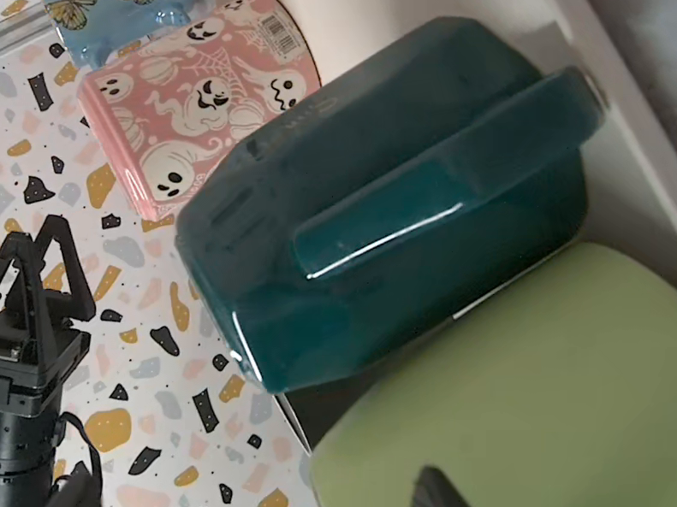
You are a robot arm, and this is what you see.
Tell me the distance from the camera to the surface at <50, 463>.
41.4 centimetres

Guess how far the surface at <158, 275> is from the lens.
83.1 centimetres

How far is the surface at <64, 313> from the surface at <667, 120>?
39.9 centimetres

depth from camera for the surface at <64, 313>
41.8 centimetres

